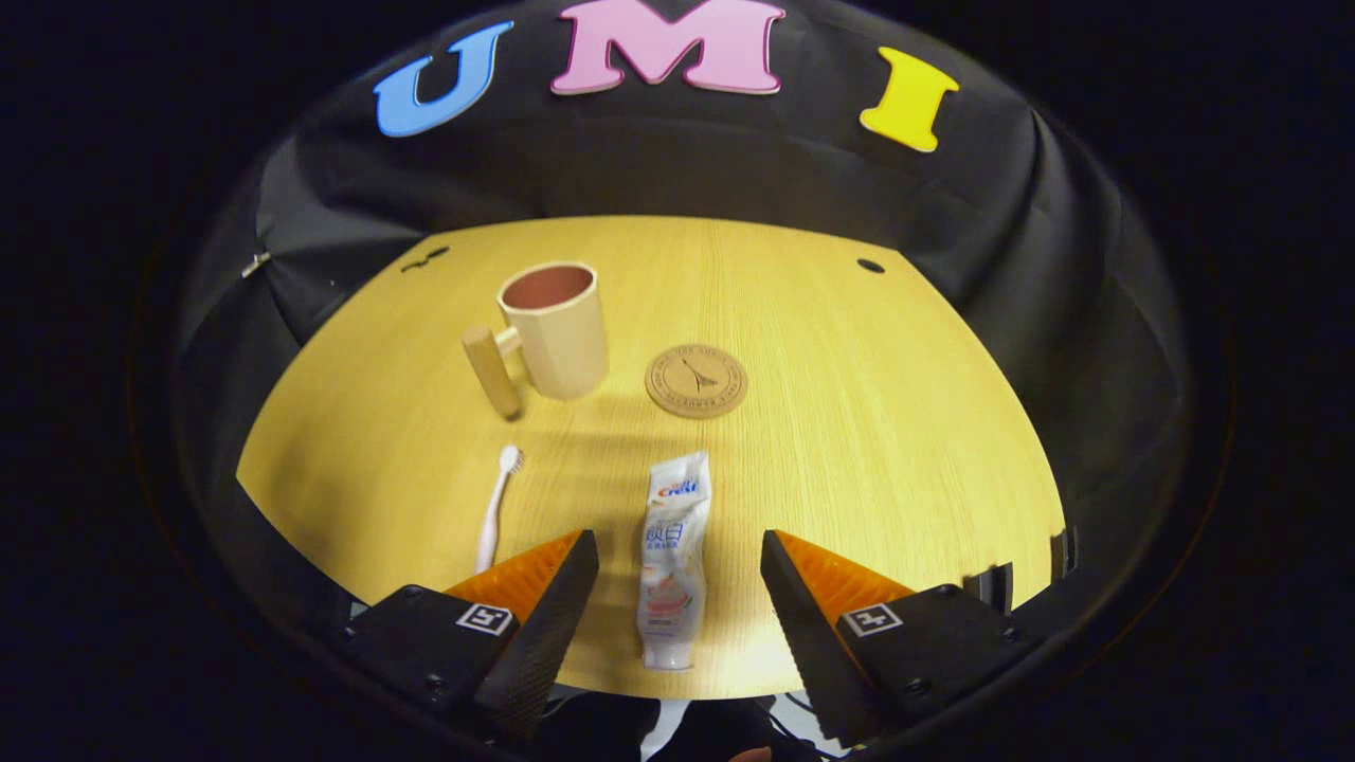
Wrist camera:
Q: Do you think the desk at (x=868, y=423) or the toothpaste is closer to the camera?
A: toothpaste
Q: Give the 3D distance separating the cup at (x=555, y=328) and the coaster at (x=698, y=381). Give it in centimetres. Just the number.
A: 12.9
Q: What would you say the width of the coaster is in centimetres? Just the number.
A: 8.6
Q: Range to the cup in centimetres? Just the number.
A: 21.7
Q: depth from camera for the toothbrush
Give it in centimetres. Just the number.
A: 20.0
